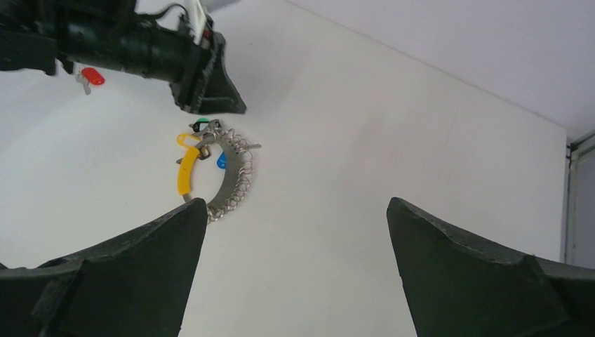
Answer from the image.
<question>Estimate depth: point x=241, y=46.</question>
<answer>The distance between the lens and point x=241, y=46 is 0.610m.</answer>
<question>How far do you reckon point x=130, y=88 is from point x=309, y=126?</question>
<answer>The Euclidean distance from point x=130, y=88 to point x=309, y=126 measures 0.320m.</answer>
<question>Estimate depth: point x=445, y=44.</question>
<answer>From the viewpoint of this photo, point x=445, y=44 is 0.608m away.</answer>
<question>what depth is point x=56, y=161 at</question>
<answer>Measured from the camera, point x=56, y=161 is 0.443m away.</answer>
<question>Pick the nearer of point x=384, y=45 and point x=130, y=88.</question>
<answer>The nearer to the camera, of point x=384, y=45 and point x=130, y=88, is point x=130, y=88.</answer>
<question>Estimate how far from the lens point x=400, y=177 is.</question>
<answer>In camera coordinates, point x=400, y=177 has a depth of 0.508m.</answer>
